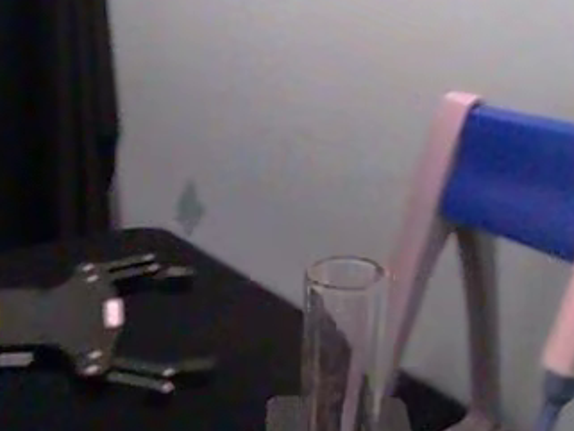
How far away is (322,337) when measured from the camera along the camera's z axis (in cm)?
13.7

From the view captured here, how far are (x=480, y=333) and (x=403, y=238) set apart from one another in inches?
4.61

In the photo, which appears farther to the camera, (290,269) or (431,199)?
(290,269)

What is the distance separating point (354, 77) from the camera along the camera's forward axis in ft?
2.08

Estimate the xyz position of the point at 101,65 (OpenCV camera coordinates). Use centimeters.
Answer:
(-26.3, -21.3, 99.9)

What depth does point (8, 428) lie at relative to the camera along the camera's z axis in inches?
20.96

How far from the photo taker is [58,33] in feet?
3.17

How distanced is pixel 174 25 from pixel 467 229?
0.54m

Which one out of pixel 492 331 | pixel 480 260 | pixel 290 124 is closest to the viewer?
pixel 480 260

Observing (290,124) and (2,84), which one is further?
(2,84)

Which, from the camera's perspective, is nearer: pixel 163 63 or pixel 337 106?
pixel 337 106

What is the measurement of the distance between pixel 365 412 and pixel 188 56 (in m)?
0.76

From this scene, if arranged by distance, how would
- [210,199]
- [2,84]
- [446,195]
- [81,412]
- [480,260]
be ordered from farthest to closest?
[2,84] > [210,199] > [81,412] > [480,260] > [446,195]

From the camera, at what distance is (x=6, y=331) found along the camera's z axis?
40.0 centimetres

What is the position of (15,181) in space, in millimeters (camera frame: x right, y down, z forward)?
(-396, -50, 1033)

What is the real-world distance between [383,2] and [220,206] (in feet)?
1.16

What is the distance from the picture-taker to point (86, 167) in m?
1.04

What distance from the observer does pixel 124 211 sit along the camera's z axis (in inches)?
42.06

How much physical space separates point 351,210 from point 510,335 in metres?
0.20

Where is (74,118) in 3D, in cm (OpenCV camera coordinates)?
(-30.3, -13.8, 100.8)

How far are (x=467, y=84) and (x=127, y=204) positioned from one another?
645 mm

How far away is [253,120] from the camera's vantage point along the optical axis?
77.0 centimetres

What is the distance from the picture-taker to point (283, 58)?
27.84 inches
